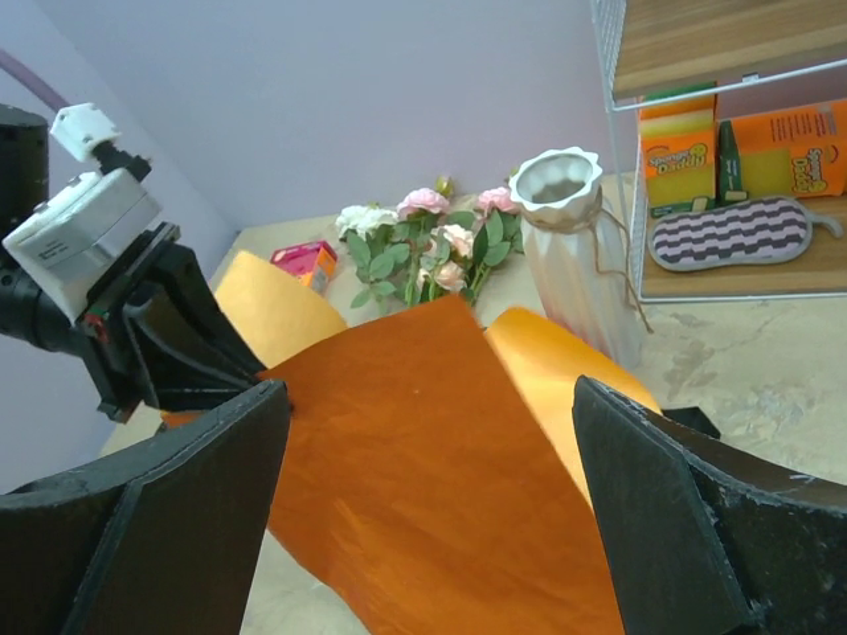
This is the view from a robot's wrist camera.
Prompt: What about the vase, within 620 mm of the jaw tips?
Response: Yes

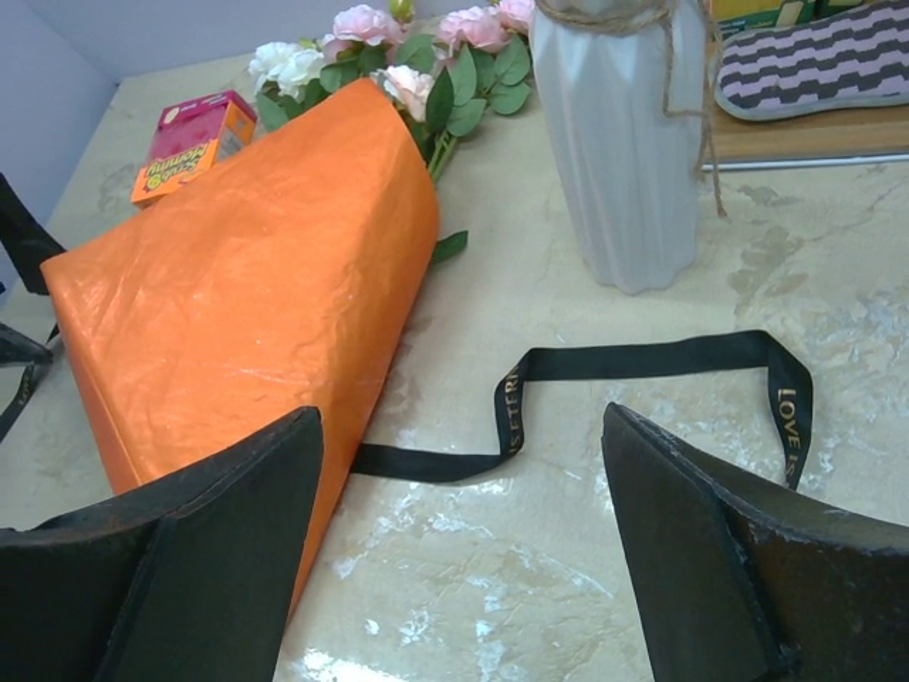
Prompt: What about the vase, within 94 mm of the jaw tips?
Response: No

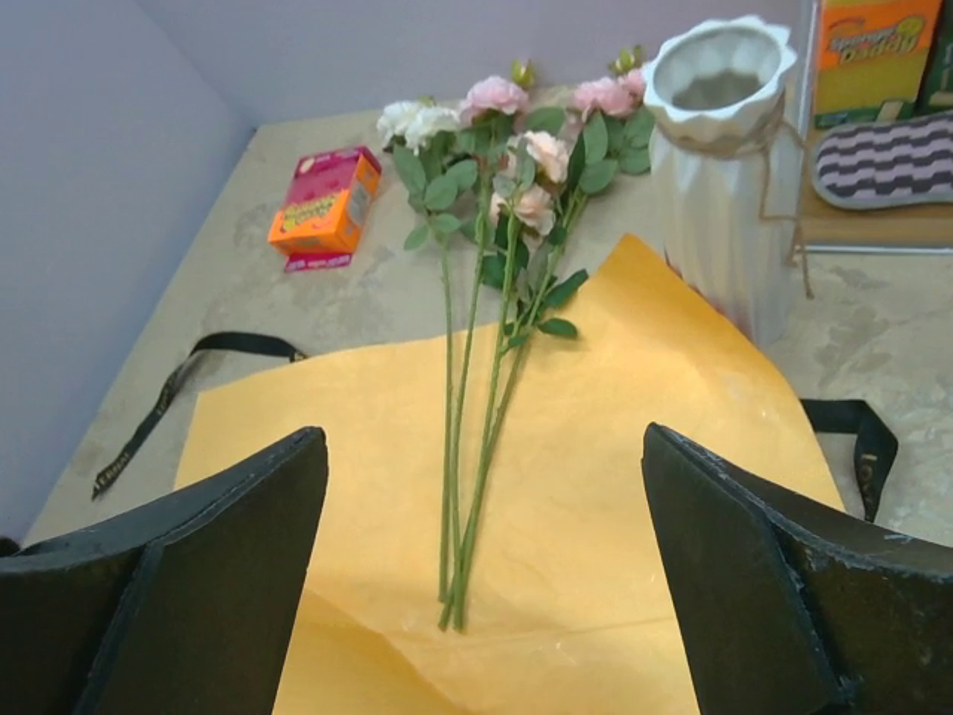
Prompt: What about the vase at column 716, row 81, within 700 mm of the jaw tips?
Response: Yes

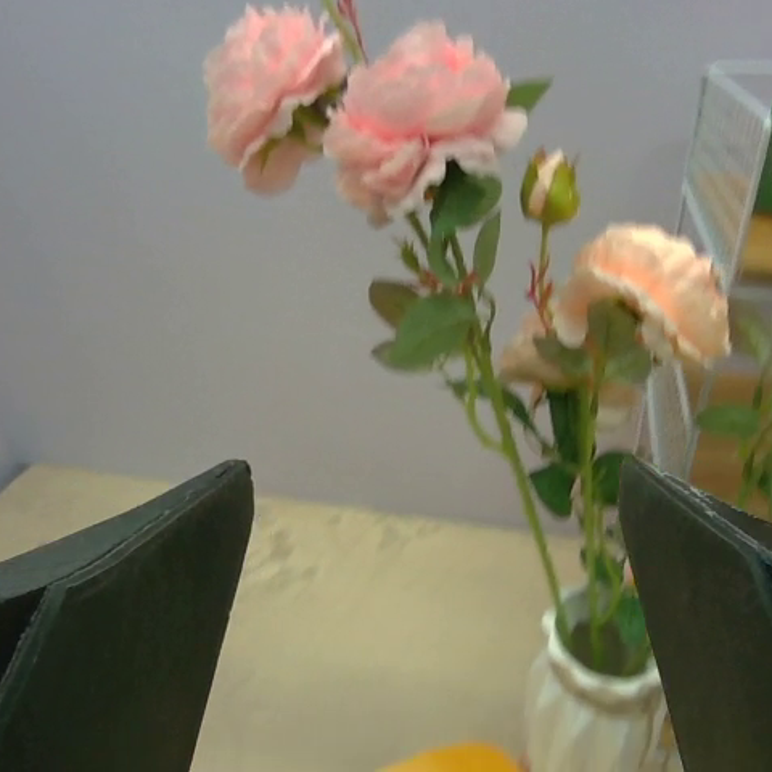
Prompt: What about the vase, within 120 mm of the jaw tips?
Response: No

